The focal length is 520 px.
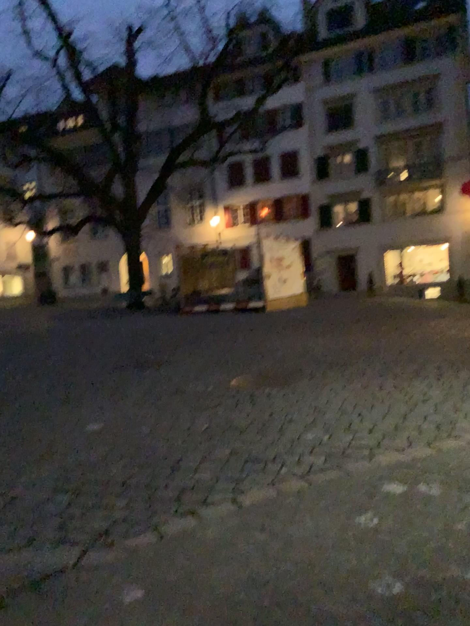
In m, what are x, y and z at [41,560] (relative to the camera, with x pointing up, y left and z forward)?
(-1.10, 0.83, 2.24)

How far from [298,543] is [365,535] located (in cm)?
27

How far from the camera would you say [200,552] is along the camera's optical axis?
2.11 meters

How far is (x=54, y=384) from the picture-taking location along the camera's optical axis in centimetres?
491

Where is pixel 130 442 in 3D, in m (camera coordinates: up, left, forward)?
(-0.93, 0.71, 3.55)

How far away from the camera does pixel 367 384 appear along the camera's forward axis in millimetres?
4547

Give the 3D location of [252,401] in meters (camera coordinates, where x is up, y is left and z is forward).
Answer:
(-0.79, -0.15, 4.34)

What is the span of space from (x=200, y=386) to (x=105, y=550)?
249 cm

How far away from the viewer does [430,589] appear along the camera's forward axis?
1715 millimetres

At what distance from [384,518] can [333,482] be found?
50cm

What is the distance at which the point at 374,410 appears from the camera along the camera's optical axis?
3916mm

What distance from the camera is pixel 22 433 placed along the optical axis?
12.6 ft

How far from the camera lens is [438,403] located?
3.80 m

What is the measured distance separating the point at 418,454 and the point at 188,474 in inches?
51.6

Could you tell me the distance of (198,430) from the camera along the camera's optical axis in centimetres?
370

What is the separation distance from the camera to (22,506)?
276cm

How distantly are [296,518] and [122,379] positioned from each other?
2.98 metres

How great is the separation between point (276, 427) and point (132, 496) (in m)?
1.25
